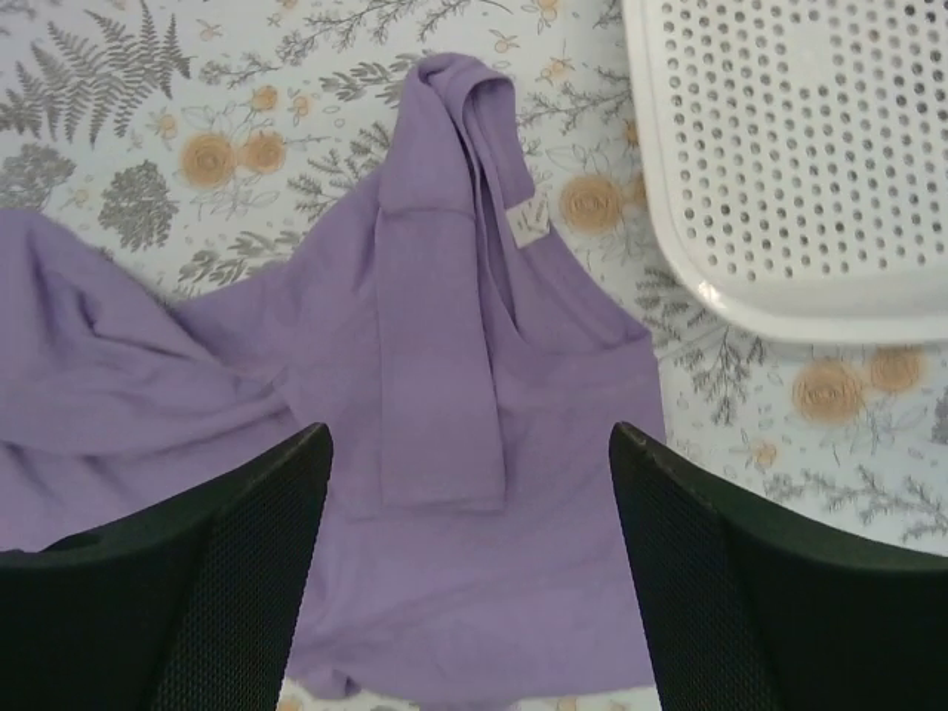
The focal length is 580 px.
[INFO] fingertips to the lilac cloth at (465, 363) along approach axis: 15 centimeters.
